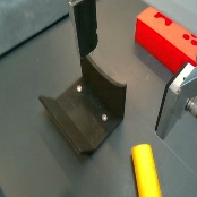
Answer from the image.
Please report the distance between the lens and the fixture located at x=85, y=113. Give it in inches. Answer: 13.6 inches.
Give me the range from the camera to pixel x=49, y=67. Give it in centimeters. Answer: 42.2 centimeters.
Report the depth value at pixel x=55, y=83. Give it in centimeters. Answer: 39.8 centimeters.
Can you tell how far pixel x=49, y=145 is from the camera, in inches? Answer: 12.8 inches.
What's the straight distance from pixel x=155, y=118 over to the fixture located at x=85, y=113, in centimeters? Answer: 13.8 centimeters.
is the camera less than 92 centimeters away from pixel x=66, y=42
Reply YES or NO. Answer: YES.
